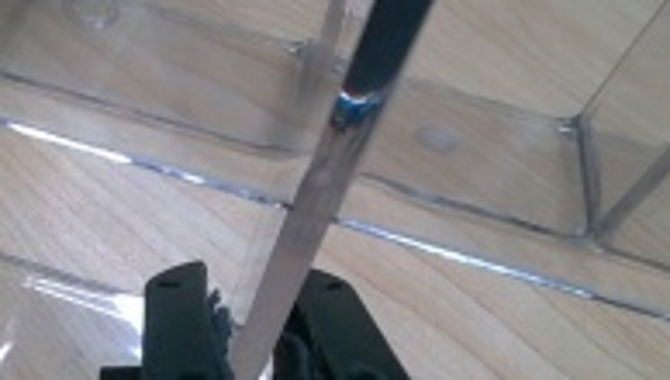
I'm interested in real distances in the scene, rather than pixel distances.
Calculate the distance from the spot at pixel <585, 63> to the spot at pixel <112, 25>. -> Approx. 149 millimeters.
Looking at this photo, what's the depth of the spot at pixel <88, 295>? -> Approx. 146 millimeters.
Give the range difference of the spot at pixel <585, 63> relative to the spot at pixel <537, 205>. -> Approx. 56 millimeters.
